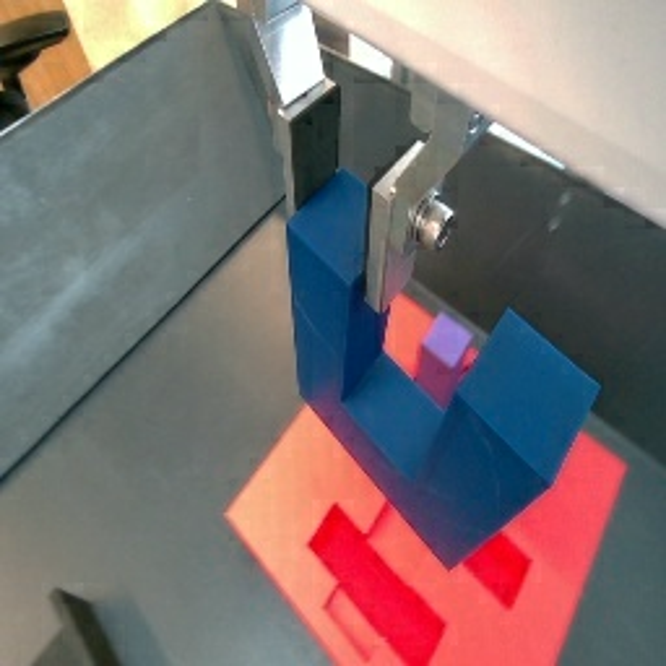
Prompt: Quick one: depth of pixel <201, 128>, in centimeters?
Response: I'd estimate 51.5 cm.

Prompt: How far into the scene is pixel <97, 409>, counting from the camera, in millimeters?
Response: About 439 mm.

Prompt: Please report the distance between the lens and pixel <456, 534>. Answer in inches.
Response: 6.4 in from the camera.

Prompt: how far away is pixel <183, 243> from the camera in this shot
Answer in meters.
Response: I'd say 0.500 m.

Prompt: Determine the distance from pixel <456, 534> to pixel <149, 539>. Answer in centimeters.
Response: approx 31.3 cm

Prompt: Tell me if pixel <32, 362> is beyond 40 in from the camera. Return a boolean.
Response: False

